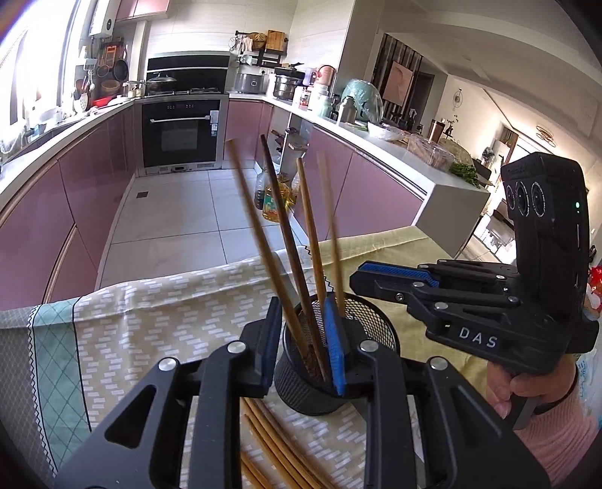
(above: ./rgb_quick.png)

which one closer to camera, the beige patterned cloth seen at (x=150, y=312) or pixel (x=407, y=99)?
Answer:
beige patterned cloth seen at (x=150, y=312)
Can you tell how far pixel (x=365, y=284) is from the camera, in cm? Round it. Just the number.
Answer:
16
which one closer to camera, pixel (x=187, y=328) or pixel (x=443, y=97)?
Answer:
pixel (x=187, y=328)
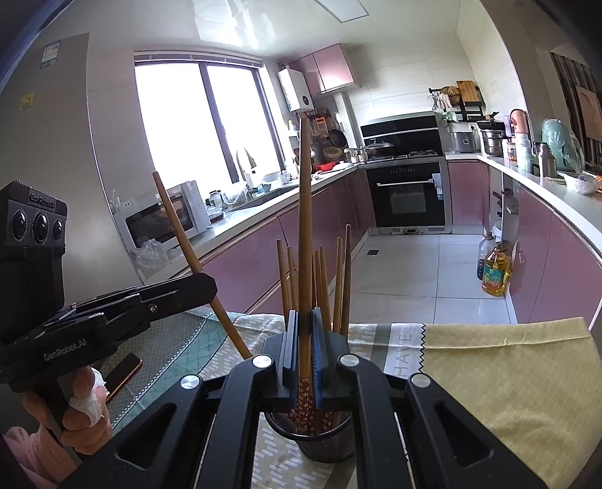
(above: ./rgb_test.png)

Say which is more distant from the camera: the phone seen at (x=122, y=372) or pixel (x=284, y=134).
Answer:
pixel (x=284, y=134)
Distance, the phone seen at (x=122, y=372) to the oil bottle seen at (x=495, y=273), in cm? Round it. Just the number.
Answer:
176
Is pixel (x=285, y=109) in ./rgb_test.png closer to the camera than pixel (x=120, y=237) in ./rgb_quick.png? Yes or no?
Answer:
no
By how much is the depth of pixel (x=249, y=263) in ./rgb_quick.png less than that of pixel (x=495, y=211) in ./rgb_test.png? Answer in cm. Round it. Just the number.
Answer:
103
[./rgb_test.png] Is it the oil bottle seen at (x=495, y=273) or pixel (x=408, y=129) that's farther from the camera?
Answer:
pixel (x=408, y=129)
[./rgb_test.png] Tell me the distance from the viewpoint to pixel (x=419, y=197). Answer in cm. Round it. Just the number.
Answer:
200
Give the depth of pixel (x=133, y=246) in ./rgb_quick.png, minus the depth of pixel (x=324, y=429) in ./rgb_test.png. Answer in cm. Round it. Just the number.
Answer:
104
